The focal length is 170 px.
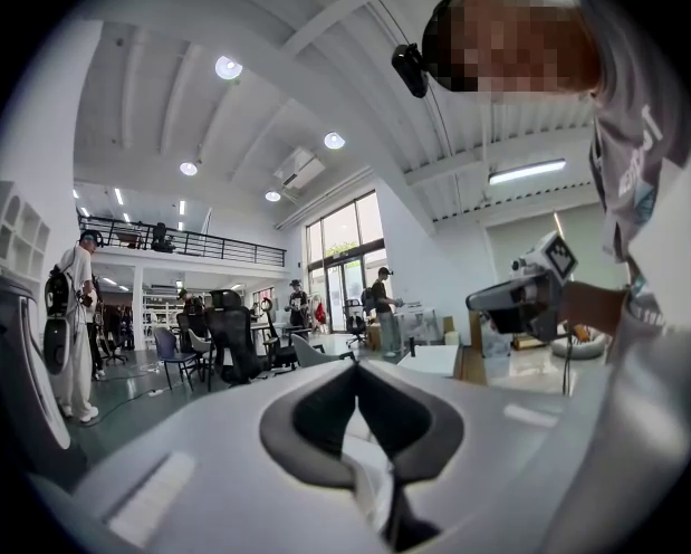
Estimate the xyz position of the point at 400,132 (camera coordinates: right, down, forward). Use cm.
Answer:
(54.7, -148.7, 137.1)

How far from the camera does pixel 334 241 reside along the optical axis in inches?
229.20

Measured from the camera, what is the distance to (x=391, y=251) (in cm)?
419.6

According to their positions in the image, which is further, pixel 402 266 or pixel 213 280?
pixel 213 280

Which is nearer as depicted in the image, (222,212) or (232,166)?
(232,166)

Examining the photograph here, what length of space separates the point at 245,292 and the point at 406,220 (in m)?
7.363

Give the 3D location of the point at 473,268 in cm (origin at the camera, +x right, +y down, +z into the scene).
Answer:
(268.9, -18.1, 302.4)

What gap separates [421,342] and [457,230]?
2.575 metres

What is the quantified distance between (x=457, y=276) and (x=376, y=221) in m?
2.706

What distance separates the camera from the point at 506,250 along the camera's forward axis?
2682mm

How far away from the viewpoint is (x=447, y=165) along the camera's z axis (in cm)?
166.5

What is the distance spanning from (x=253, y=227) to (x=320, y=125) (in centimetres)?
439.8

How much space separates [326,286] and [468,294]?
4.240m

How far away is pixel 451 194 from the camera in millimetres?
2471

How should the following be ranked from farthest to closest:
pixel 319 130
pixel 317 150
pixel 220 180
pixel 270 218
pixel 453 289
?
pixel 270 218 → pixel 220 180 → pixel 317 150 → pixel 319 130 → pixel 453 289

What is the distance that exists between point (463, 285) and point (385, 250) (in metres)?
2.055

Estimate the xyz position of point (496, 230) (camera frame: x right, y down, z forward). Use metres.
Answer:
(3.213, -1.005, 2.811)

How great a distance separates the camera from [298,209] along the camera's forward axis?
5.919 m

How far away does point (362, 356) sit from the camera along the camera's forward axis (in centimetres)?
314.3

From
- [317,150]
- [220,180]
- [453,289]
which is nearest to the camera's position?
[453,289]

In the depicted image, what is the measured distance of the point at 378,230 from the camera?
474.1 cm

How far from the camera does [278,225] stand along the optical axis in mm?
6701

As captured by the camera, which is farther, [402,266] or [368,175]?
[368,175]
